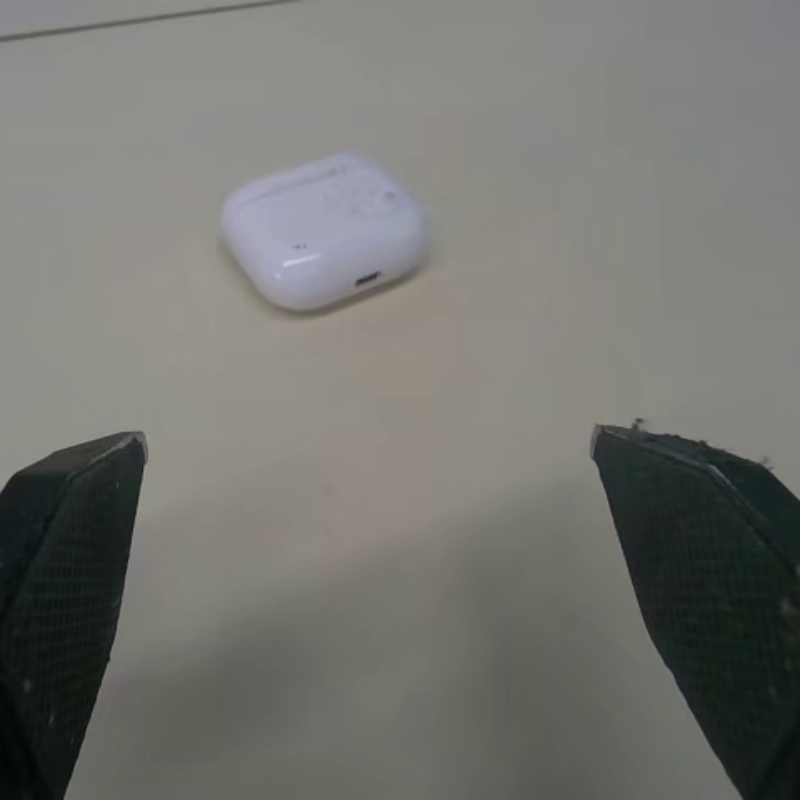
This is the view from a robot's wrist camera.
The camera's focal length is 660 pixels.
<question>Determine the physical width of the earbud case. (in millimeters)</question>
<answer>Around 47 mm</answer>
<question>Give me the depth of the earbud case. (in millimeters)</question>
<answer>Around 157 mm</answer>
